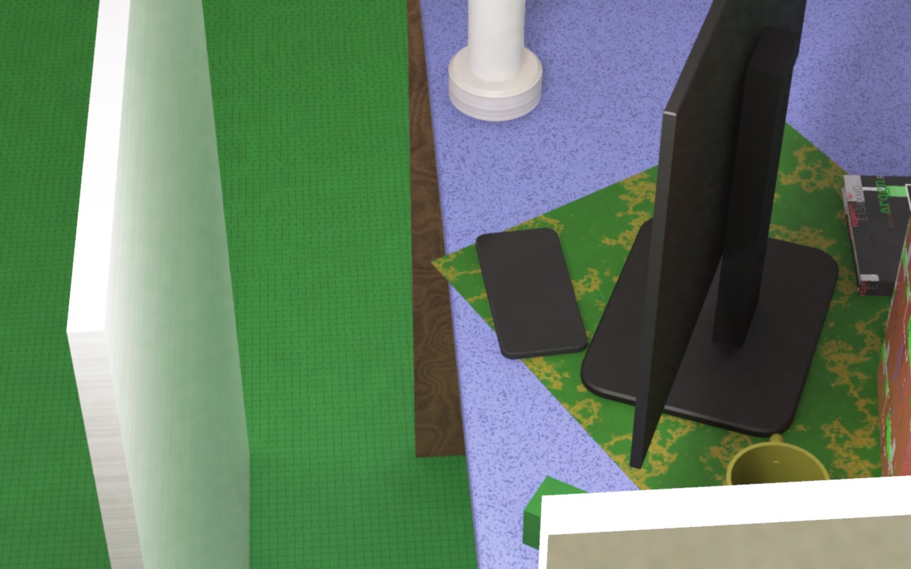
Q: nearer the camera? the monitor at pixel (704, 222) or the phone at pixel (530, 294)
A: The monitor is closer.
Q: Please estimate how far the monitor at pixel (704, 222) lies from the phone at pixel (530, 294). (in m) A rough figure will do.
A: About 0.3 m, straight-line.
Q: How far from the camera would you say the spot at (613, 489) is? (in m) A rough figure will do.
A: I'd say 1.5 m.
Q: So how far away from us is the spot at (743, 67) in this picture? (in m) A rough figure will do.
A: 1.4 m or so.
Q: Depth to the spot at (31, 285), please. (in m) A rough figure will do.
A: Estimated at 2.7 m.
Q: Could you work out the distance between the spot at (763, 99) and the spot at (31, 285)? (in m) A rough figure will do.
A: About 1.6 m, straight-line.
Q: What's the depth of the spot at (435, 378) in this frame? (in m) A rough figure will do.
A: The camera is 2.4 m from the spot at (435, 378).
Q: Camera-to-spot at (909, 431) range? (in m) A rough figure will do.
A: The depth is 1.4 m.
